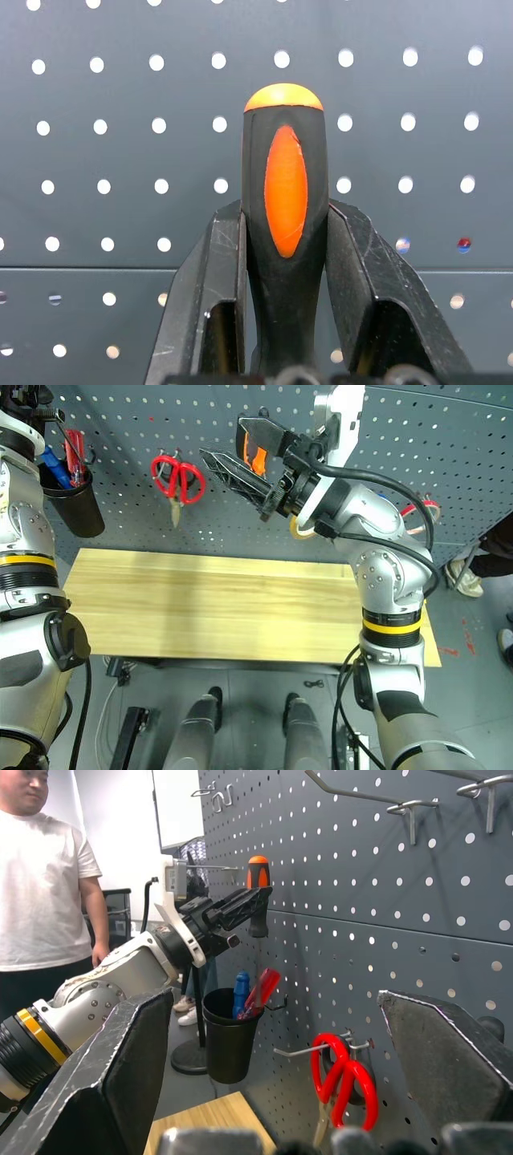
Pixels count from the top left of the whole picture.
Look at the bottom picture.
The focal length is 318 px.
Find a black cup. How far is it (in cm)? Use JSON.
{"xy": [226, 1042], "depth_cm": 40.1}
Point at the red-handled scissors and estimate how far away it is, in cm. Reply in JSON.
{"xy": [344, 1079], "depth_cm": 29.6}
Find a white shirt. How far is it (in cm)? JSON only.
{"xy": [40, 874], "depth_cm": 103.7}
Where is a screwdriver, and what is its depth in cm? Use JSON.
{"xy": [258, 874], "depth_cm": 38.0}
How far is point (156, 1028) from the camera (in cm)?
8.6
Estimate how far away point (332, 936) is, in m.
0.32
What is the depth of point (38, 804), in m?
0.99
